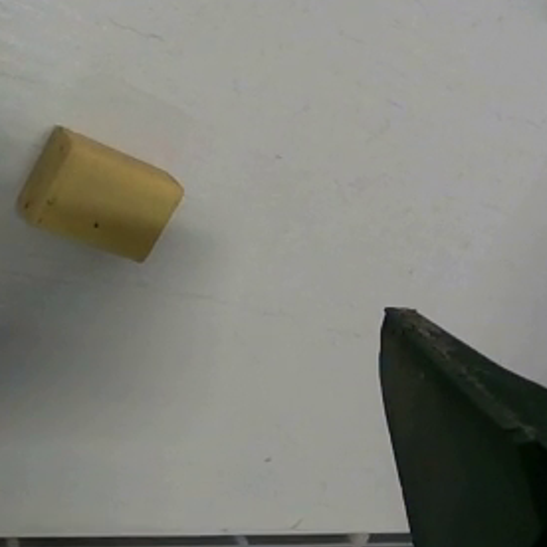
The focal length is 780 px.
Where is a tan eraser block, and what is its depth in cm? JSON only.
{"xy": [90, 193], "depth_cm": 17.5}
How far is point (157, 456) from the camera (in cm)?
24.8
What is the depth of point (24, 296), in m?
0.195
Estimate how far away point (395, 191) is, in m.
0.238
